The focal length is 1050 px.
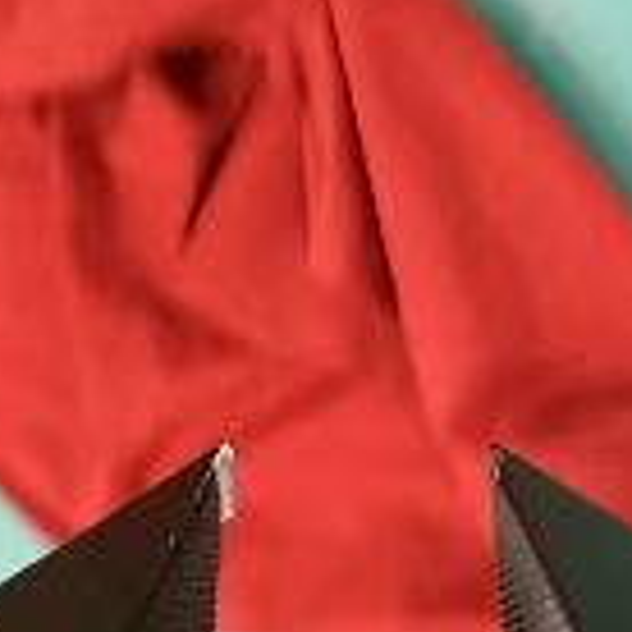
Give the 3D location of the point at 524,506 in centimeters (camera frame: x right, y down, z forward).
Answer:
(2.8, 2.6, 14.1)

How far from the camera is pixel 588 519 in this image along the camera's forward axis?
0.135m

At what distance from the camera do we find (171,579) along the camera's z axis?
13.3 centimetres

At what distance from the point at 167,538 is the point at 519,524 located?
0.047 meters

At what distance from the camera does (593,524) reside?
13.3 centimetres

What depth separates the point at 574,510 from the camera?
0.454 feet

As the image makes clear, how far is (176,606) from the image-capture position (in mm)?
137

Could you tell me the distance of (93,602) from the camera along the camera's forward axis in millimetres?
113

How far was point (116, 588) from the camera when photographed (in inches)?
4.63

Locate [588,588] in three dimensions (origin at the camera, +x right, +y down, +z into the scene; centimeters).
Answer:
(3.0, 3.0, 11.8)

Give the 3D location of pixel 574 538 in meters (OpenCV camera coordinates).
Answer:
(0.032, 0.027, 0.129)

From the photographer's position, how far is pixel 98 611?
0.367ft

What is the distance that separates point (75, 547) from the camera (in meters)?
0.126

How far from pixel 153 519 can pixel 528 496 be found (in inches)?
2.00
